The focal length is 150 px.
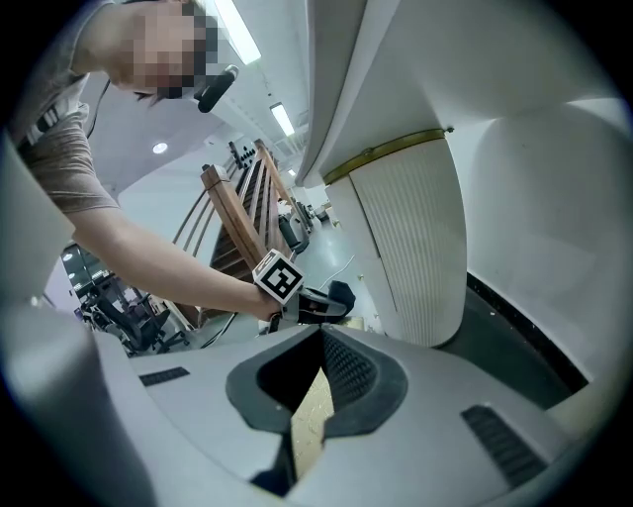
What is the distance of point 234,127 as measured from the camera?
1809mm

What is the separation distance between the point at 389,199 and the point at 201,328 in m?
2.36

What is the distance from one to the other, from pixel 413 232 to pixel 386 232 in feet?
0.21

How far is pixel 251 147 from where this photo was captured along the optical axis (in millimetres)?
5299

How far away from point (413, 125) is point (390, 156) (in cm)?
8.1

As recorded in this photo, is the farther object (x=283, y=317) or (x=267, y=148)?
(x=267, y=148)

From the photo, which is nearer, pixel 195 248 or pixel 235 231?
pixel 235 231

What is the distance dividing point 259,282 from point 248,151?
7377mm

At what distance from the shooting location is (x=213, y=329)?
139.2 centimetres

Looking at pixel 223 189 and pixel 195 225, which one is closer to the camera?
pixel 223 189

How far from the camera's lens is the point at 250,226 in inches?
45.21

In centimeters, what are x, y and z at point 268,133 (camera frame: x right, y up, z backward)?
(-118.7, 262.9, -274.0)

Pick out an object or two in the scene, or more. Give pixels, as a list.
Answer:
- cloth (312, 416)

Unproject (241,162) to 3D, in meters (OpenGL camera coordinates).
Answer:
(-2.748, 3.035, -4.375)

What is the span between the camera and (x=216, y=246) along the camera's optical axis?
2387mm

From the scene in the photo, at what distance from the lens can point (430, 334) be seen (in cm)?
43.8

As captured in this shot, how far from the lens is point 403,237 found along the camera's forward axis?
324mm

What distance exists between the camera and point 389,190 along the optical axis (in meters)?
0.29
